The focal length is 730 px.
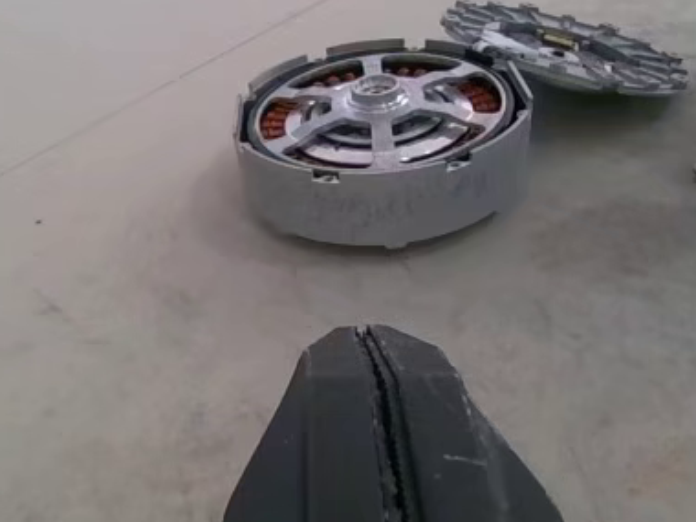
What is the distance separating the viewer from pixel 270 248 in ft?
0.63

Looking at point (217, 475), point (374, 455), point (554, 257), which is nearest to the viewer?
point (374, 455)

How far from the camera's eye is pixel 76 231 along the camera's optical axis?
20.7cm

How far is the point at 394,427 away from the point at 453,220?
12.2 cm

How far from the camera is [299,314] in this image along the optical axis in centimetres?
17.1

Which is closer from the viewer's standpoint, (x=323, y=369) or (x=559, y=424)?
(x=323, y=369)

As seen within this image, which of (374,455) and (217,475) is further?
(217,475)

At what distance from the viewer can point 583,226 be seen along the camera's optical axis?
0.618 feet

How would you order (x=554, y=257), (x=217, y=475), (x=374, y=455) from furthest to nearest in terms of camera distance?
(x=554, y=257) > (x=217, y=475) > (x=374, y=455)

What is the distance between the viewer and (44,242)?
0.20m

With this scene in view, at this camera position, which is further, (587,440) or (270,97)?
(270,97)

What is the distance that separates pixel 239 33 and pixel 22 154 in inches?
4.59

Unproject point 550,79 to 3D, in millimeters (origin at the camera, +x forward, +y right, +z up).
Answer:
(223, 60, 55)

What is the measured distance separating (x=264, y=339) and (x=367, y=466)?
0.10 metres

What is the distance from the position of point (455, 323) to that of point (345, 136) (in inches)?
2.67

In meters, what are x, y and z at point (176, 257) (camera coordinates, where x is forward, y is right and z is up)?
(0.192, -0.047, 0.001)

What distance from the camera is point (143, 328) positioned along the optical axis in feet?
0.56

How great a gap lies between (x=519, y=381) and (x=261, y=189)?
8.9cm

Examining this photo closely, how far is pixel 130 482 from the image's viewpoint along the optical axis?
136 mm

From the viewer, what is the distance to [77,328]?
172mm

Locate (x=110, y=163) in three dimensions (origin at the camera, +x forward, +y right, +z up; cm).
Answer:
(23.8, -8.0, 3.3)

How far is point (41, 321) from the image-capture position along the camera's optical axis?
0.576ft

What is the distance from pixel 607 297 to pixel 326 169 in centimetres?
7.3
